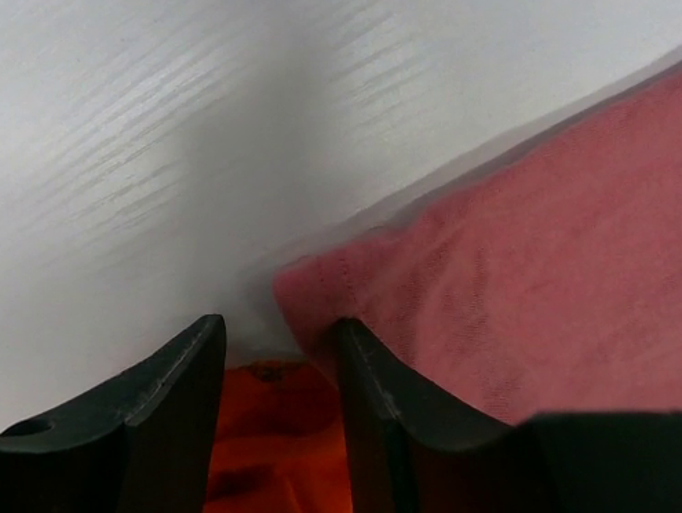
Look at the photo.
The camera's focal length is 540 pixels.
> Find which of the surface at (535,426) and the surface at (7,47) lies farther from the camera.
the surface at (7,47)
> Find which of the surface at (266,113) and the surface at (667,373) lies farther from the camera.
the surface at (667,373)
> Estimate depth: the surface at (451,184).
14.4 cm
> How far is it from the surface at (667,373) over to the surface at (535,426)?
15.8 cm
